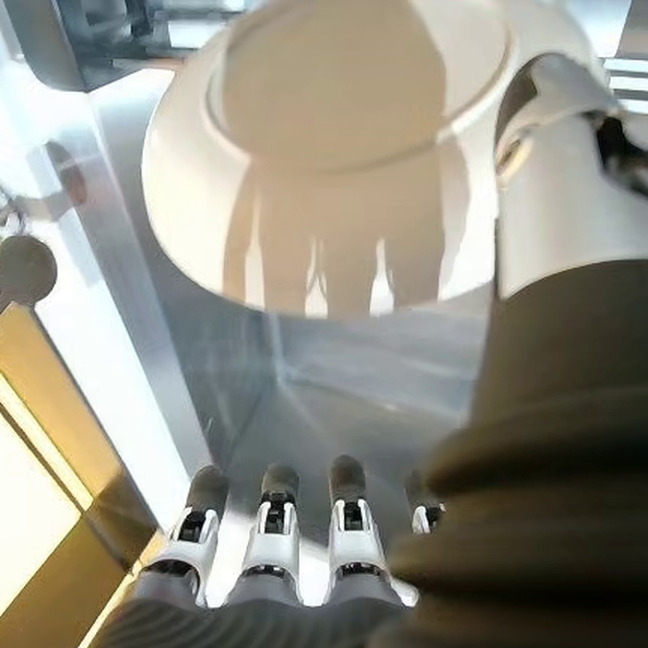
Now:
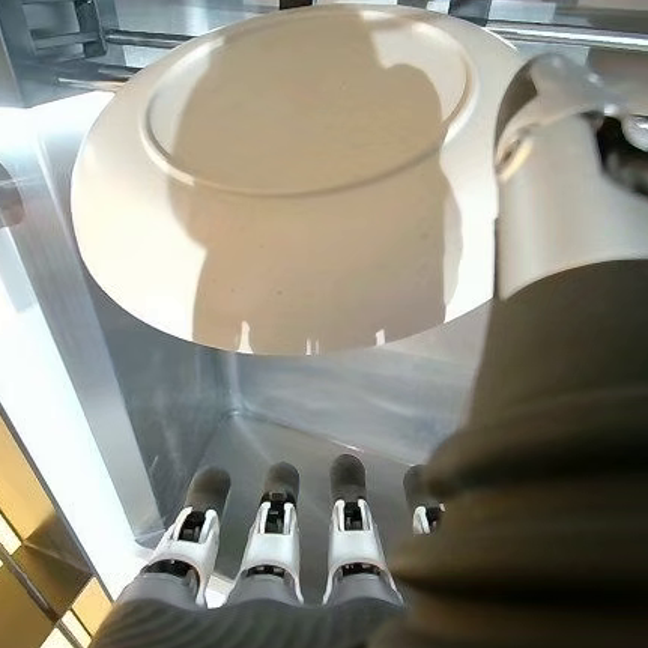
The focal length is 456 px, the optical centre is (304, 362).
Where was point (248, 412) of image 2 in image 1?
[292, 377]
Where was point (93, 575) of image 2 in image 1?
[157, 528]
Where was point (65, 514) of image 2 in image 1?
[129, 473]
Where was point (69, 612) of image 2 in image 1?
[139, 560]
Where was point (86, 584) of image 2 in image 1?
[152, 535]
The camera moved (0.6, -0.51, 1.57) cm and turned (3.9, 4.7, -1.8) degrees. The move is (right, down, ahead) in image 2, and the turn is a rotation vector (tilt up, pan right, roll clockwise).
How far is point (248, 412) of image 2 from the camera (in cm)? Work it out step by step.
Same point in image 1: (292, 377)
Lens distortion: small
Without the rotation = (292, 377) rotated by (-3.9, -4.7, 1.8) degrees = (253, 407)
Shift in x = 253 - 248 = 5 px, too small to triangulate
Estimated depth ≈ 58.5 cm
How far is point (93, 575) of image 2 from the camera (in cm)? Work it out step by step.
Same point in image 1: (157, 528)
Lens distortion: small
Without the rotation = (157, 528) rotated by (-3.9, -4.7, 1.8) degrees = (104, 564)
Shift in x = 104 - 93 = 11 px
Pixels from centre = 104 - 304 = -200 px
Depth = (focal length * move right - pixels from centre * move ahead) / shift = (456 * 0.6 - (-200) * 1.57) / 11 = (273.6 - (-314)) / 11 = 587.6 / 11 = 53.4 cm
